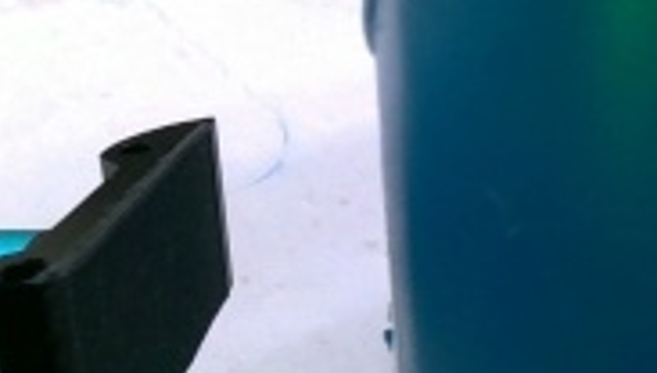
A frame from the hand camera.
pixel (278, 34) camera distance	34.4 centimeters.
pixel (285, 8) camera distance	36.4 centimeters.
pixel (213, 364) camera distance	19.6 centimeters.
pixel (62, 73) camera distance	31.8 centimeters.
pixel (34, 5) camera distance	37.0 centimeters.
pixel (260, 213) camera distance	24.3 centimeters.
